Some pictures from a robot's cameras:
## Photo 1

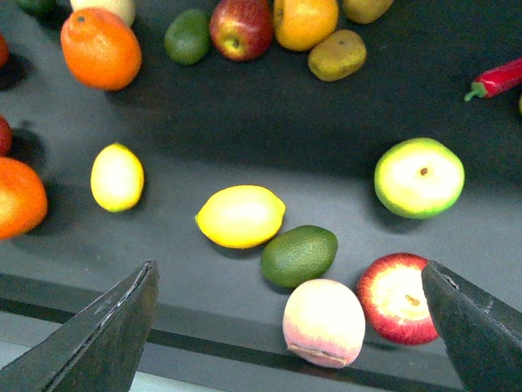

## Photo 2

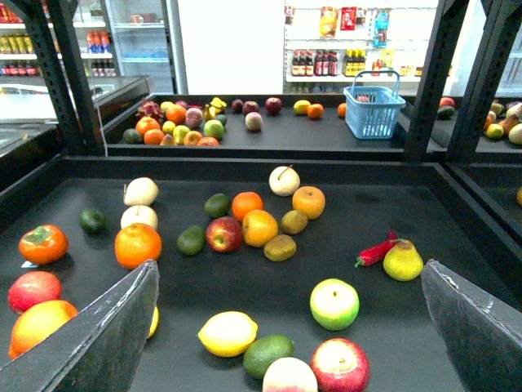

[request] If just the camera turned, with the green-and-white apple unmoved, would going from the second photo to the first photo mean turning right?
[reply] no
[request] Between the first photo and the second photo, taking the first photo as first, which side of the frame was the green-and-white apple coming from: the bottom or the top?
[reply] the top
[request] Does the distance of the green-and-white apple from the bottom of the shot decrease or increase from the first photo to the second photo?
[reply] decrease
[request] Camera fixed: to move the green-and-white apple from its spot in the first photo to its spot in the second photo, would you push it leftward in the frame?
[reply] yes
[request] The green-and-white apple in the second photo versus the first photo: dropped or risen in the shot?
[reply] dropped
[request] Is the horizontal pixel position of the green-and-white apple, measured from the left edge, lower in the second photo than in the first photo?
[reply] yes
